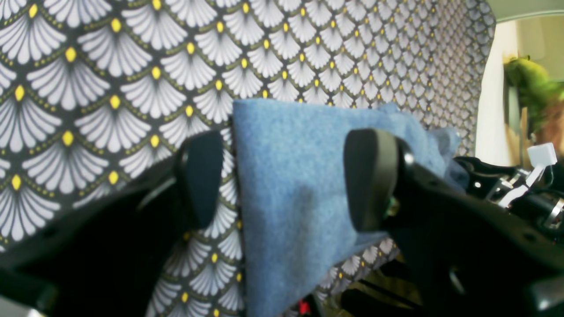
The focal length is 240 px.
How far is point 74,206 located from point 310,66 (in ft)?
0.630

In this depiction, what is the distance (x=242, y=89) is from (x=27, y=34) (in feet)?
0.358

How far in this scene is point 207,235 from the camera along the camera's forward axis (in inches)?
6.22

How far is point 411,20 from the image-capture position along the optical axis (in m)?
0.334

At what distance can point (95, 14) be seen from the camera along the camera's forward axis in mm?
120

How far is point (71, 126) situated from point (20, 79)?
1.05 inches

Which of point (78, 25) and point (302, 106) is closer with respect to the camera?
point (78, 25)

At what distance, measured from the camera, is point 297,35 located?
0.673ft

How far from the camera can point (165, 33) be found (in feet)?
0.462

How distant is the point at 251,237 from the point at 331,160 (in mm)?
83

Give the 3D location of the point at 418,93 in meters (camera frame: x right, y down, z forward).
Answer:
(0.197, -0.100, 0.356)

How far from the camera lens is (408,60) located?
332 millimetres

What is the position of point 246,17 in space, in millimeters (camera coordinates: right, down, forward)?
(-29, -105, 175)

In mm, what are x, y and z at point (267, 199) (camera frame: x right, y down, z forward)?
(-13, 25, 160)

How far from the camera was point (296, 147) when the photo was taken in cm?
17.2

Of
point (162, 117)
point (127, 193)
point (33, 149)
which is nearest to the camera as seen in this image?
point (127, 193)

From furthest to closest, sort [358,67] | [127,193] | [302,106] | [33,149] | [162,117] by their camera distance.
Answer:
[358,67]
[302,106]
[162,117]
[33,149]
[127,193]

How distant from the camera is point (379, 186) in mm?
81

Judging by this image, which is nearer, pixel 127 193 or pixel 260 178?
pixel 127 193

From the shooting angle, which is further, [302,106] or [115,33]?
[302,106]

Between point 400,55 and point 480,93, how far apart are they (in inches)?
14.61

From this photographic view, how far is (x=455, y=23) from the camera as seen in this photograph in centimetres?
44.3

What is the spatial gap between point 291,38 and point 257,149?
10.7 cm
